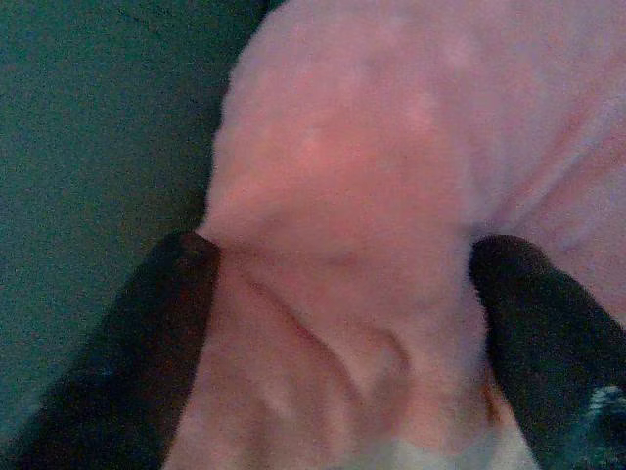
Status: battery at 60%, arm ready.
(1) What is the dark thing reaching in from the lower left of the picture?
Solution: It's one of my gripper's fingers.
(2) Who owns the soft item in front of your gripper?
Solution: I can't tell who owns it from the photo.
(3) Tell me which of pixel [23, 204] and pixel [232, 357] sits nearer to the lens.
Solution: pixel [232, 357]
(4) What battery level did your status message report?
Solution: 60%.
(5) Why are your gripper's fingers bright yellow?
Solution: They aren't yellow; they're dark, nearly black.
(6) Taking 10 cm as the threshold, is the point @ [341, 196] beyond it from the camera? True or false?
Solution: false
